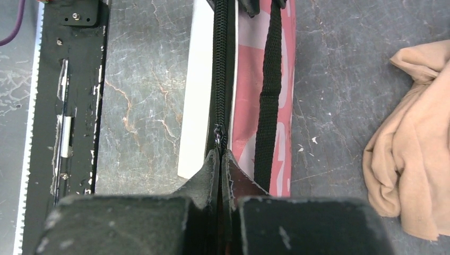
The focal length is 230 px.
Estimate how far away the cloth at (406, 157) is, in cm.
32.0
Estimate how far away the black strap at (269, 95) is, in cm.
16.6
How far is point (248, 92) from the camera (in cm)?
15.5
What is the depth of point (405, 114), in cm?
30.7
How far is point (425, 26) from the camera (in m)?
0.343
